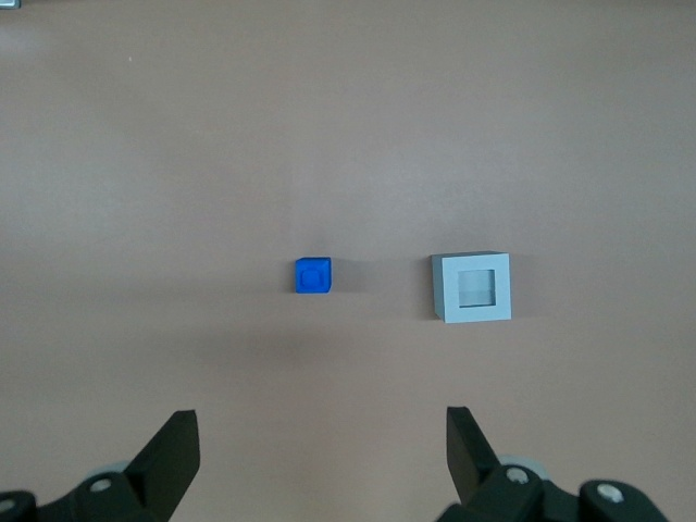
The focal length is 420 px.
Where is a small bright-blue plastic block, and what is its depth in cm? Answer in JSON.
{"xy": [312, 271], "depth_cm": 57.5}
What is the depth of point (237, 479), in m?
0.672
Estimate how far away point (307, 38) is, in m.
0.625
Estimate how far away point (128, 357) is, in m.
0.661
